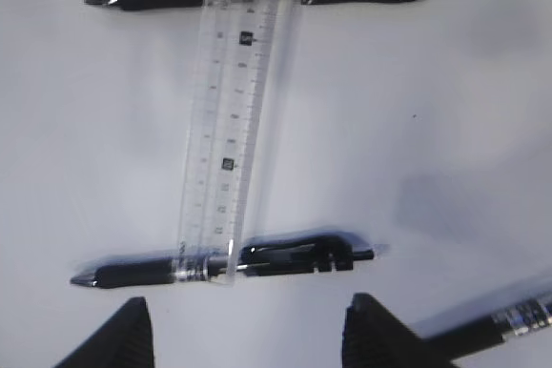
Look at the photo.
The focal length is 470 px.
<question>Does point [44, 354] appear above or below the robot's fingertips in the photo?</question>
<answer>below</answer>
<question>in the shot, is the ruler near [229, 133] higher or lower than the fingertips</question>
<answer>higher</answer>
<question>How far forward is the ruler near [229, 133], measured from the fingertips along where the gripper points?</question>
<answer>10.1 cm</answer>
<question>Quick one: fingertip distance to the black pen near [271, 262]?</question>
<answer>8.8 cm</answer>
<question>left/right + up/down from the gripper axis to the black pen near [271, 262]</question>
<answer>right: 1.3 cm, then down: 3.4 cm</answer>
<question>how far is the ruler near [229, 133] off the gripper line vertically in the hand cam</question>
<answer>up: 1.9 cm</answer>
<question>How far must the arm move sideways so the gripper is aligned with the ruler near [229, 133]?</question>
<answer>left: 0.5 cm</answer>
